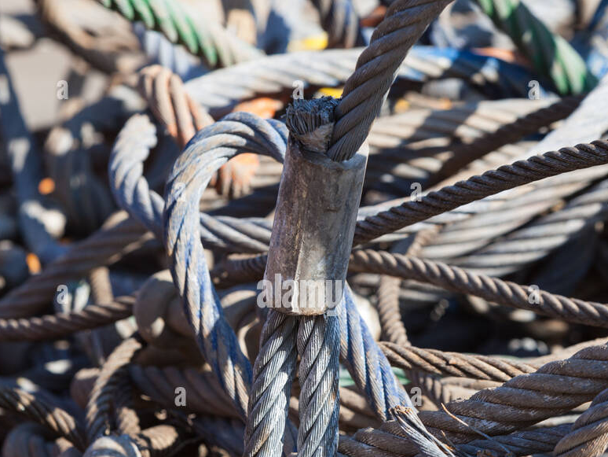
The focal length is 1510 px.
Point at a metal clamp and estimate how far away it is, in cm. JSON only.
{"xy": [312, 219], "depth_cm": 96.6}
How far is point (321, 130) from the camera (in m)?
0.929
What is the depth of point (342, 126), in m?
0.930
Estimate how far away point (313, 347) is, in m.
1.015
